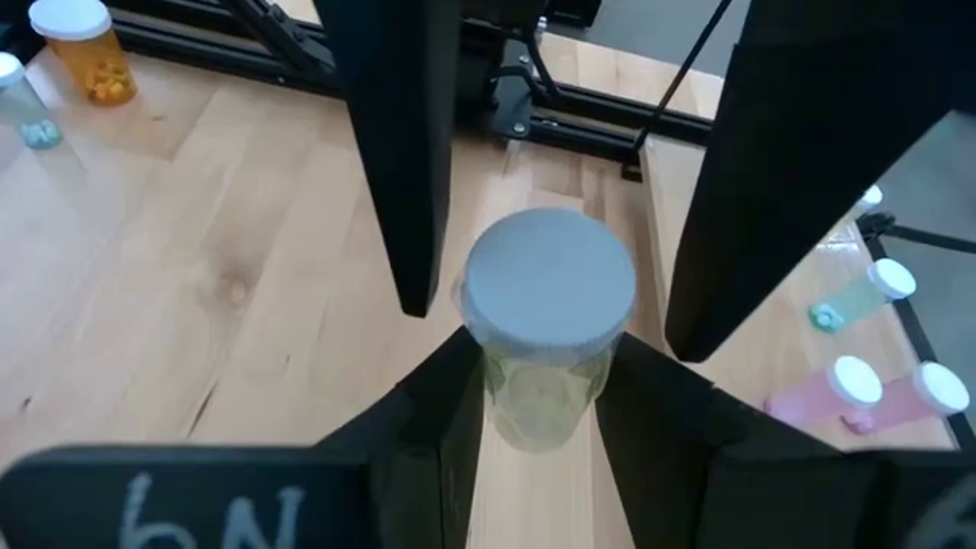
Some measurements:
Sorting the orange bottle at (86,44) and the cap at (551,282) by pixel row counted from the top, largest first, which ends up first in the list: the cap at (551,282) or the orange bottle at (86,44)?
The cap
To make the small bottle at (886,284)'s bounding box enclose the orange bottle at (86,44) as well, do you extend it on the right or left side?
Left
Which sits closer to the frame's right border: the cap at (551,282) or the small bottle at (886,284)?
The small bottle
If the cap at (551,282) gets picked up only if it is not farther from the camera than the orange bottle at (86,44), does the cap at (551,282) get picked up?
Yes
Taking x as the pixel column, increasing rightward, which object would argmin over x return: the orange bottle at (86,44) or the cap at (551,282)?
The orange bottle
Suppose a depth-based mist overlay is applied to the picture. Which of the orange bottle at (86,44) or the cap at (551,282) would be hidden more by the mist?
The orange bottle
